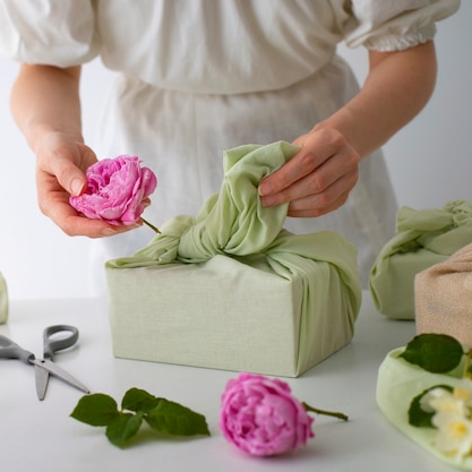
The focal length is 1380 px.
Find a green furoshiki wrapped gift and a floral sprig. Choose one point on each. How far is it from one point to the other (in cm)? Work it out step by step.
Green furoshiki wrapped gift: at (237, 284), depth ≈ 126.7 cm
Floral sprig: at (137, 414), depth ≈ 111.0 cm
Difference in the image plane ≈ 13.6 cm
Depth difference = 126.7 - 111.0 = 15.7 cm
Total distance = √(difference in the image plane² + depth difference²) = √(13.6² + 15.7²) = 20.8 cm
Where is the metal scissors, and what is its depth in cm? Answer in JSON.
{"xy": [27, 357], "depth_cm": 132.5}
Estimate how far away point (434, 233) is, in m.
1.410
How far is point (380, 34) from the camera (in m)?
1.580
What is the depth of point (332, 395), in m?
1.200
